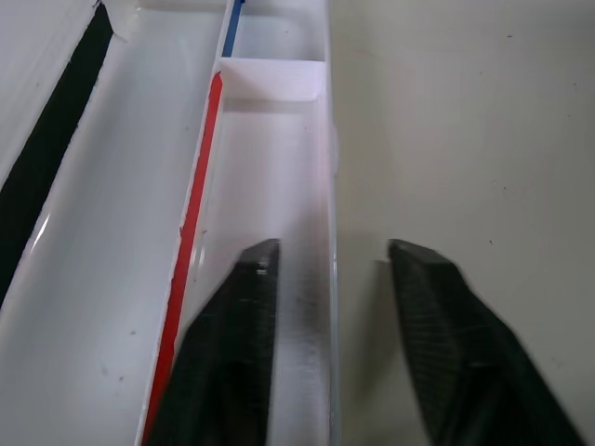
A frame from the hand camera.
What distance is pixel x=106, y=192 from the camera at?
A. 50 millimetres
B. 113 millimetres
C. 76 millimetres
B
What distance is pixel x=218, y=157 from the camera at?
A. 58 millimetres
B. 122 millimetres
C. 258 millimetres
B
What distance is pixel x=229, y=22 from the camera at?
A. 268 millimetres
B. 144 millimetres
B
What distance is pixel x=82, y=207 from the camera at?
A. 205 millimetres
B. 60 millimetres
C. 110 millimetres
C
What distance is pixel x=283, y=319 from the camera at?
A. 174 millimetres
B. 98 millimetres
B
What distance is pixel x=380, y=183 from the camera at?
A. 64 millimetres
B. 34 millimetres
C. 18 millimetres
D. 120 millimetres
D
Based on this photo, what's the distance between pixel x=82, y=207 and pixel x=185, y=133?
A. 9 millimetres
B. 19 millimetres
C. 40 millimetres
C
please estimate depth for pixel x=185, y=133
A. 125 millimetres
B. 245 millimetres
A
